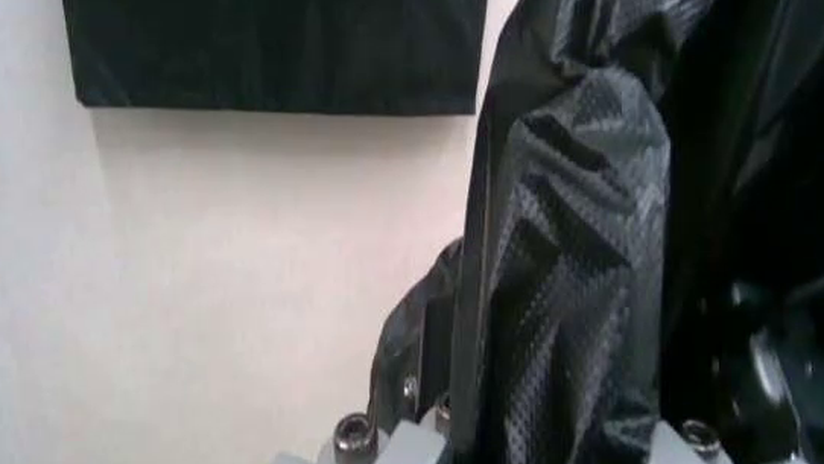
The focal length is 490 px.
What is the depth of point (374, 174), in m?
0.456
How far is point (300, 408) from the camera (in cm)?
50.3
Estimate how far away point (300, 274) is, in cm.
45.8
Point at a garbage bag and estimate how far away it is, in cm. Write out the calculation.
Pixel: (315, 15)
Edges: (66, 15), (484, 15)
Span in pixels = 484 − 66 = 418 px
True span ≈ 30.5 cm
Depth = focal length × true span ÷ span in pixels = 490 × 30.5 ÷ 418 = 35.8 cm
